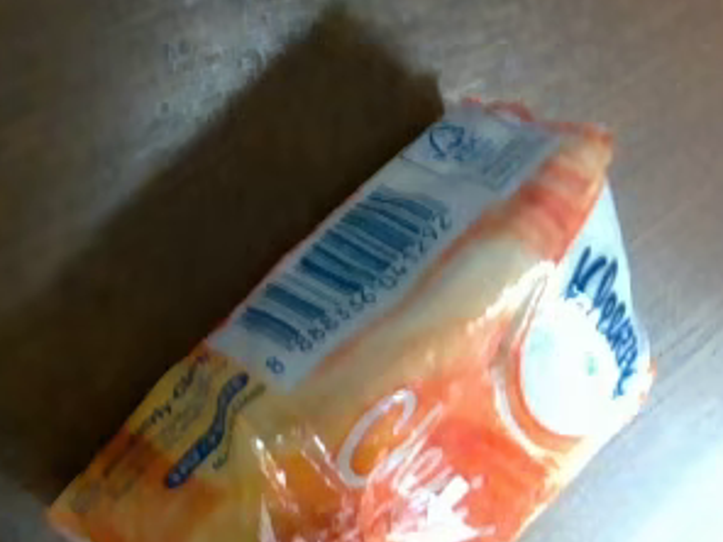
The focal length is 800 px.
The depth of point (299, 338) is 8.4 cm.
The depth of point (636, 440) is 22.0 cm.
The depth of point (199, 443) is 7.9 cm.
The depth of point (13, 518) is 8.2 cm.
